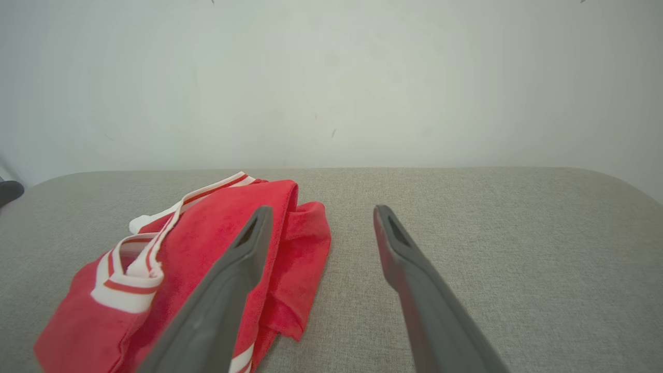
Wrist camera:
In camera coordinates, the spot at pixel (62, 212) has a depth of 0.345 m.
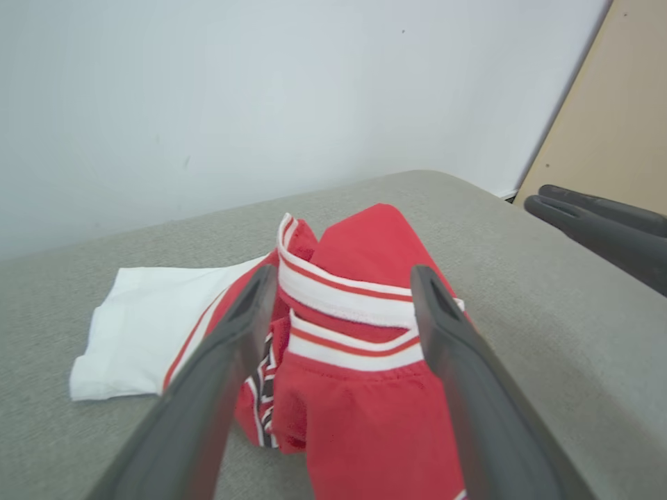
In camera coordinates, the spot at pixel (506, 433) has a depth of 0.056 m.
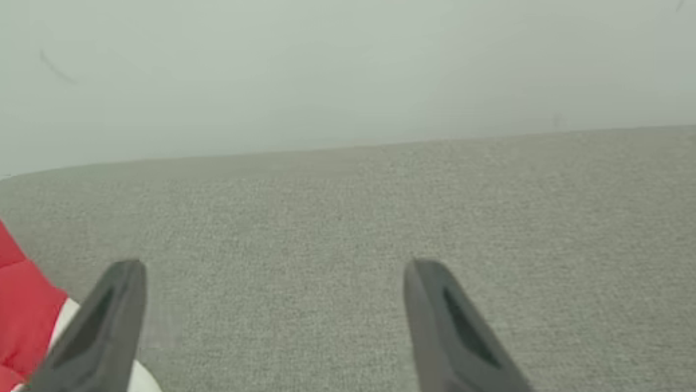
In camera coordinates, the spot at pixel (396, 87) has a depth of 0.583 m.
